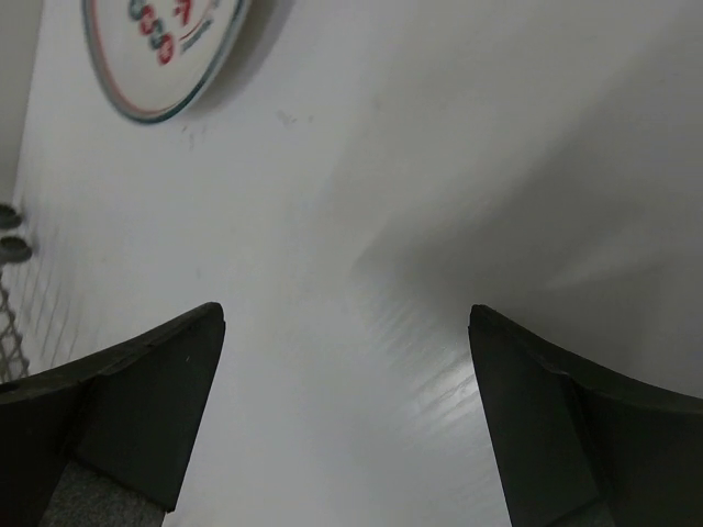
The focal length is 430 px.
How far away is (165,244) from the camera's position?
289mm

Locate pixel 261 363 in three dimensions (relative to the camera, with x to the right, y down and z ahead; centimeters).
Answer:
(-5.3, 5.5, 23.0)

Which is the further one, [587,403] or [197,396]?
[197,396]

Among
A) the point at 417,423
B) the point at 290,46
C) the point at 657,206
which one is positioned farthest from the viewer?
the point at 290,46

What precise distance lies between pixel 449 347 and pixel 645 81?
3.97 inches

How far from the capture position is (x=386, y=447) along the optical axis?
18.0 cm

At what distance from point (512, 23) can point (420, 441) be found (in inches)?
5.99

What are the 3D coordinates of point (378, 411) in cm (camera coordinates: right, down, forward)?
(0.7, 6.4, 18.1)

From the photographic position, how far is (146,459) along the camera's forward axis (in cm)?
9.7

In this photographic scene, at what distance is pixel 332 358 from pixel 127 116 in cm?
19.7

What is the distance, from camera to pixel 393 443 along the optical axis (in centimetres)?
17.7

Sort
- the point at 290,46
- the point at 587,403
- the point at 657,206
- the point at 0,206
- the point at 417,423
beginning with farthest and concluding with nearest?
the point at 0,206
the point at 290,46
the point at 417,423
the point at 657,206
the point at 587,403

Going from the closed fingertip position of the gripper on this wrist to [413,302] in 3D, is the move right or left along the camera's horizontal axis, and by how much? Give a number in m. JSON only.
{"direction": "right", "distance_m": 0.026}

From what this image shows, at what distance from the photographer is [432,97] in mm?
155

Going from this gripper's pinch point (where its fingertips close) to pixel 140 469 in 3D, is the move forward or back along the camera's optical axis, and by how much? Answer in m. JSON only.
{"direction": "back", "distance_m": 0.054}

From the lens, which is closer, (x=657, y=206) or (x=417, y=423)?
(x=657, y=206)

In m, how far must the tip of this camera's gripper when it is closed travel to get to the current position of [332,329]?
0.048

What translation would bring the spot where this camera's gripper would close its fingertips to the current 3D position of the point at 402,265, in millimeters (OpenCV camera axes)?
(22, -17, 19)

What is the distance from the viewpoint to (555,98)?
0.129 m

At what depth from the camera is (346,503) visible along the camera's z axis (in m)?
0.198

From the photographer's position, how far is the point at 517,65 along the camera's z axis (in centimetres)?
13.5

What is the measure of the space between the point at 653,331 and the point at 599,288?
0.69 inches

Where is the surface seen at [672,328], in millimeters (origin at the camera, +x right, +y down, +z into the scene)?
(84, 18, 114)

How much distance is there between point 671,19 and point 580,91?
0.025 m

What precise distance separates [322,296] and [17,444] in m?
0.140

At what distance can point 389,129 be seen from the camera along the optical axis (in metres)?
0.167

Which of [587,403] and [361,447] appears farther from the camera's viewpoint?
[361,447]
